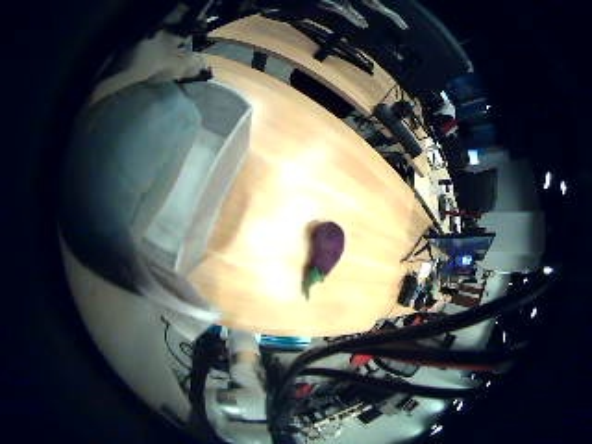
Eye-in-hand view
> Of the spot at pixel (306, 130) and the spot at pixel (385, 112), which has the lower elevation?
It's the spot at pixel (306, 130).
